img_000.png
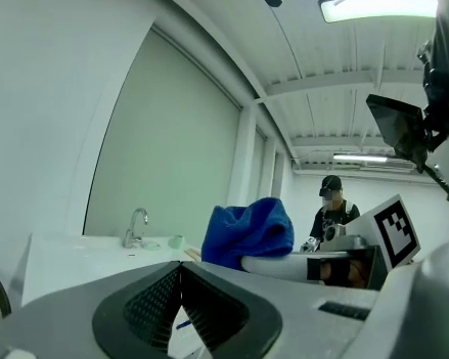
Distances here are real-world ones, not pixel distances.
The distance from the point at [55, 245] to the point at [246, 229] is 80 centimeters.
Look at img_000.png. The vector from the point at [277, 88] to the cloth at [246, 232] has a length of 245 centimeters.
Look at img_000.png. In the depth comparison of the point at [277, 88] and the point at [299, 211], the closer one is the point at [277, 88].
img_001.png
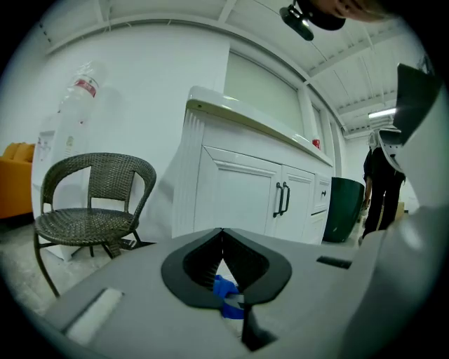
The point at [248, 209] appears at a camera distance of 30 centimeters.
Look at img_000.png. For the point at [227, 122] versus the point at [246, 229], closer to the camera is the point at [246, 229].
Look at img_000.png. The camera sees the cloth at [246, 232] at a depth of 13 centimeters.
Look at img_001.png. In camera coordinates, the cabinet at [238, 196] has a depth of 29 centimeters.
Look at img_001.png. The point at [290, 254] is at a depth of 5 centimeters.
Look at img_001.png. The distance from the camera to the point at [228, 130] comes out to 28 centimeters.
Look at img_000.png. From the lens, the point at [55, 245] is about 38 centimeters away.
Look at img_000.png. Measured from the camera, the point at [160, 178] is 112 centimeters away.
